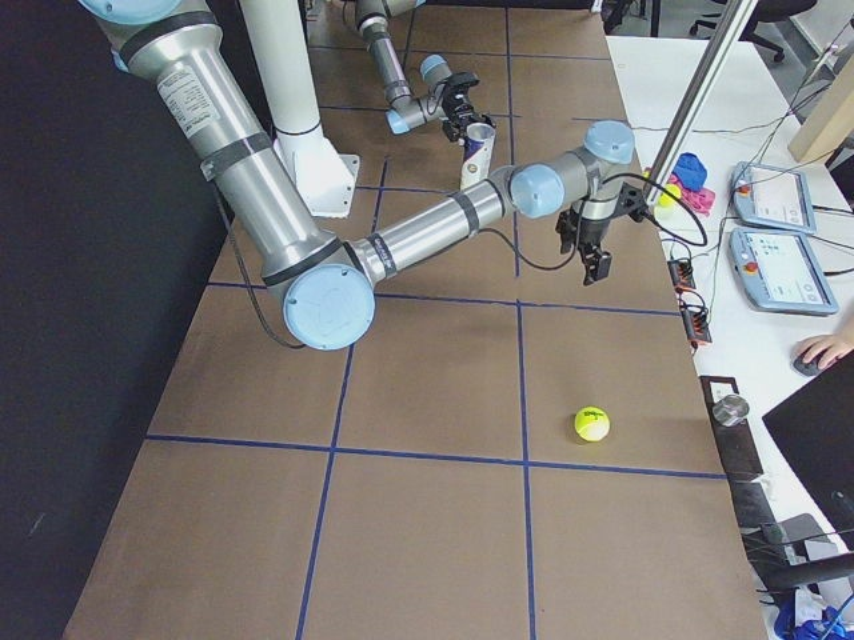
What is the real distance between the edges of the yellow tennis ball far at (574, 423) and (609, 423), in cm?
6.8
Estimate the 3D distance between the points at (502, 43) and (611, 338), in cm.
139.6
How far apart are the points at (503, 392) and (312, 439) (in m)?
0.424
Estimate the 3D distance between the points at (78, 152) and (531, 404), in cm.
99.7
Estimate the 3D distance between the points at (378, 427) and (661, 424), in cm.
60.5
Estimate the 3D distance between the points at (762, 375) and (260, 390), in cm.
122.4
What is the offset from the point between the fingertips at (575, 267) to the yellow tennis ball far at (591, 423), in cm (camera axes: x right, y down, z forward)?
2.8, 31.7, -1.3
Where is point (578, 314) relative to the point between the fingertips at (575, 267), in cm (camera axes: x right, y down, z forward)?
7.0, 9.6, 20.8
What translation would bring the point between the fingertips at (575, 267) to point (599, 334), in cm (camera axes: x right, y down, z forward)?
11.1, 14.5, 17.5
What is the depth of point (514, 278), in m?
1.285
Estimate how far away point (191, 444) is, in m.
1.028
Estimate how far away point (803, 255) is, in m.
1.435
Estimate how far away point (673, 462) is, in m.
1.007
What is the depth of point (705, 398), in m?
1.099
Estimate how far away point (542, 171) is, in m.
0.737
